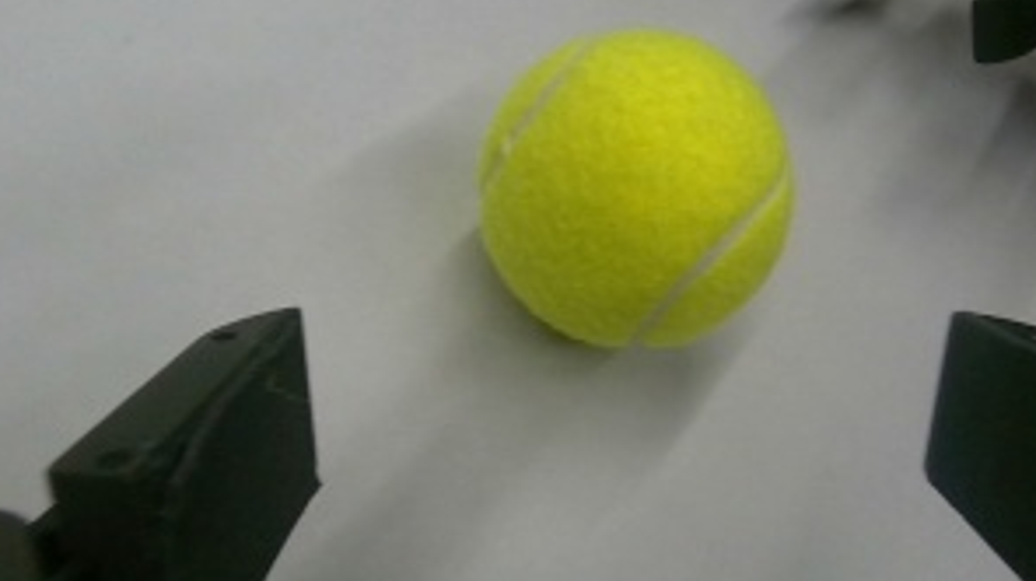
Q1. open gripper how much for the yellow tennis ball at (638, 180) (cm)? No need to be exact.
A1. 6

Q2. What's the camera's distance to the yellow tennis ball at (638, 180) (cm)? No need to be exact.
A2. 13

